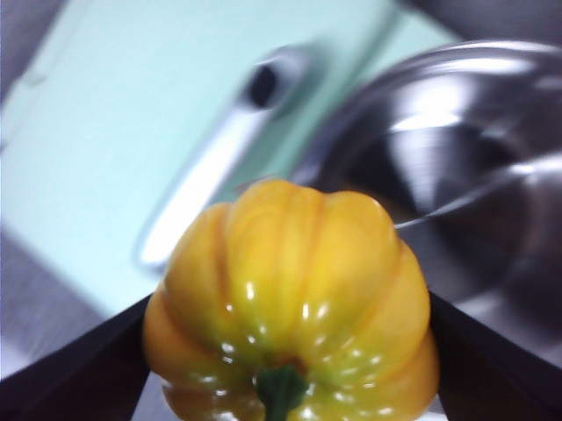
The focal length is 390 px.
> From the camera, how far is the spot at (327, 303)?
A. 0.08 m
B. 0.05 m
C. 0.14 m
A. 0.08 m
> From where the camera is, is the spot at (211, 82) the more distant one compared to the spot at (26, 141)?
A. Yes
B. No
B. No
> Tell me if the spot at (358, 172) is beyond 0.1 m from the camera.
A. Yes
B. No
A. Yes
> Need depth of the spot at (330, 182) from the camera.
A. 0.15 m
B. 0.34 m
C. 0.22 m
C. 0.22 m
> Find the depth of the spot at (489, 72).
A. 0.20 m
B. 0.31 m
A. 0.20 m
